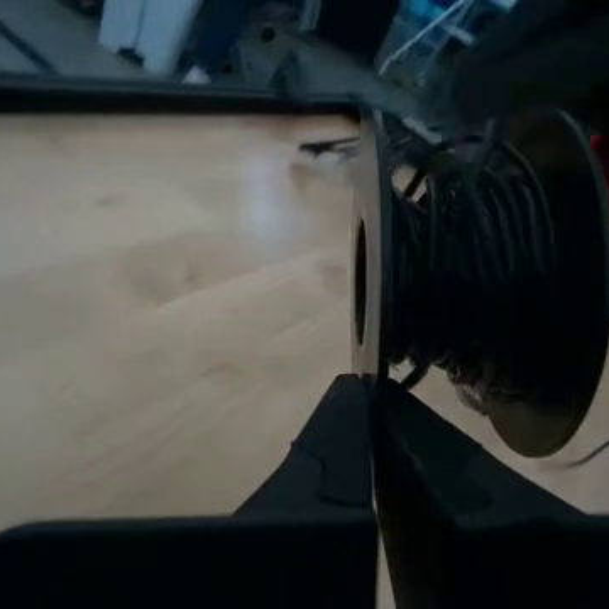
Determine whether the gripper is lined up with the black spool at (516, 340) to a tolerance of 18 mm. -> no
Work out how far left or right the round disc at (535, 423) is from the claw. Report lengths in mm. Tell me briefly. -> About 34 mm right.
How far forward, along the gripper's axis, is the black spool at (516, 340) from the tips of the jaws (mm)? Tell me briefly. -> About 6 mm, forward only.
